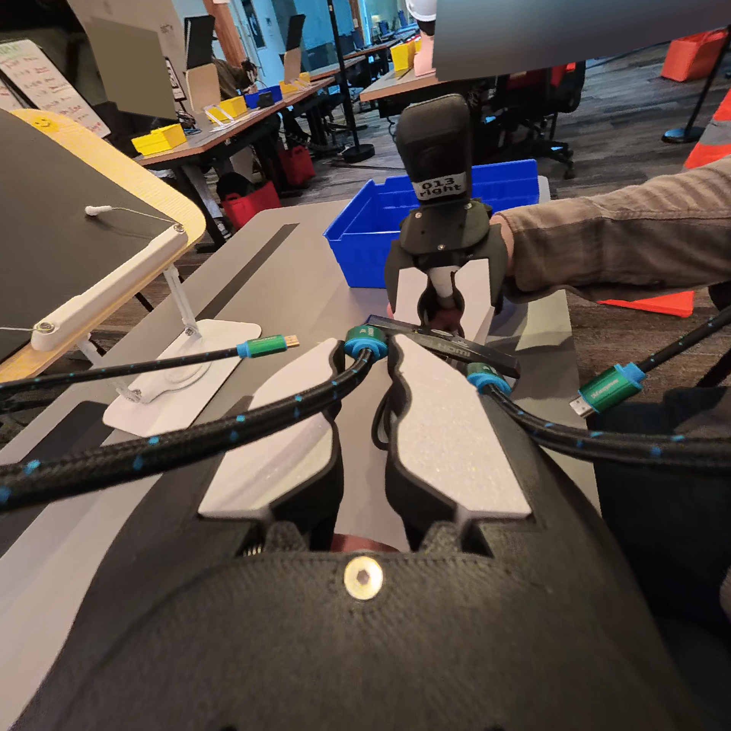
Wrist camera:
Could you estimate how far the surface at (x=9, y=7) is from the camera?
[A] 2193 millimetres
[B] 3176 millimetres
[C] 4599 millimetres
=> C
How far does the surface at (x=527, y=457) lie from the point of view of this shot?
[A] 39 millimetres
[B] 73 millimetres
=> B
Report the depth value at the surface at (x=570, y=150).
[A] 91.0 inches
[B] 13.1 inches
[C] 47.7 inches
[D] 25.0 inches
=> A
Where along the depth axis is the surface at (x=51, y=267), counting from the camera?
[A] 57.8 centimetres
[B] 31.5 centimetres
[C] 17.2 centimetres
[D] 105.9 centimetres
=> B
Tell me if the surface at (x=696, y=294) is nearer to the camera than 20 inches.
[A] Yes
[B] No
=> B
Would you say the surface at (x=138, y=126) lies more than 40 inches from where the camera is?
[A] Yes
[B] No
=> A
